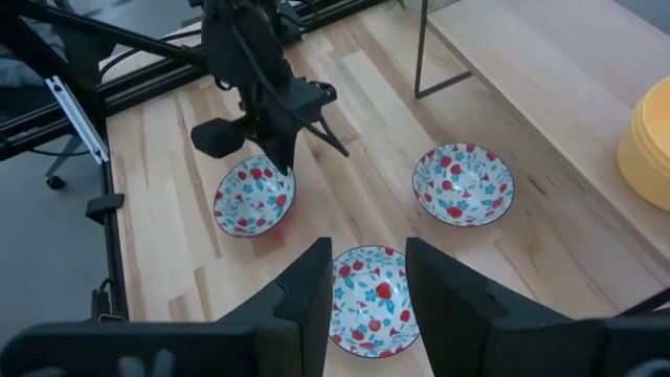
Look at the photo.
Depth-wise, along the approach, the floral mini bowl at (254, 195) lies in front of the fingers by 36 centimetres.
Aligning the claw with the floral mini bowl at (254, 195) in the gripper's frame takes 13 centimetres to the left and 12 centimetres down.
